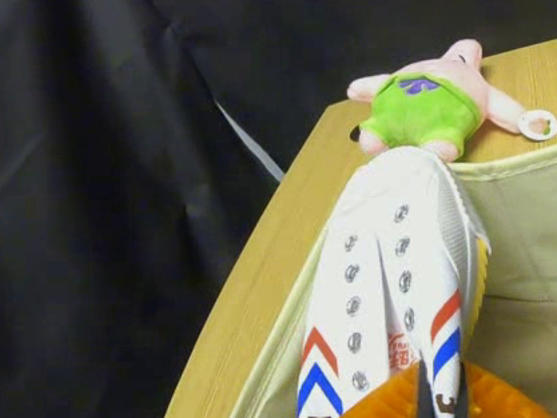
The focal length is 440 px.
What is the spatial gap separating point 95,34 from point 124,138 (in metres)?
0.27

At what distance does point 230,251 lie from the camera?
1050 mm

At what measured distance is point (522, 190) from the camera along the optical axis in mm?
209

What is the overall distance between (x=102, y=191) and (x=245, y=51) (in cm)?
46.0

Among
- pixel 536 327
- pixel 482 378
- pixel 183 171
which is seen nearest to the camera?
pixel 482 378

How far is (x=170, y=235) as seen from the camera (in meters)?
0.95

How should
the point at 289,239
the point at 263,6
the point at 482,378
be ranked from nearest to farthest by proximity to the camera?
the point at 482,378 < the point at 289,239 < the point at 263,6

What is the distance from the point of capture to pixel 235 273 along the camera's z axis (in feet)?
2.06

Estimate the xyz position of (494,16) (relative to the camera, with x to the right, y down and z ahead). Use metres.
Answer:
(0.349, -0.389, 0.622)

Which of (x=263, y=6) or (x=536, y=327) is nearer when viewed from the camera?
(x=536, y=327)

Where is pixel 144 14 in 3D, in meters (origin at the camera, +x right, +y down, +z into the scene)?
(-0.342, -0.473, 0.873)

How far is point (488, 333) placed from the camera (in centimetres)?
30.2

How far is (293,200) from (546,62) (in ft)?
1.51

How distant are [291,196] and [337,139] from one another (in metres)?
0.15

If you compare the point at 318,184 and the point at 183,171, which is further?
the point at 183,171

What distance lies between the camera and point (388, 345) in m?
0.14

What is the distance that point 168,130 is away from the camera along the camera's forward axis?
0.93 m

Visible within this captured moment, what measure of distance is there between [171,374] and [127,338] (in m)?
0.13

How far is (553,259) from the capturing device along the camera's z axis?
9.45 inches

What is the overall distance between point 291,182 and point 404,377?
62.5 centimetres

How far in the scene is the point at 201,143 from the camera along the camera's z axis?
0.98 meters

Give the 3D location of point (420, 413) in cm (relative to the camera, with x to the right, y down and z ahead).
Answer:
(3.4, 6.6, 10.6)
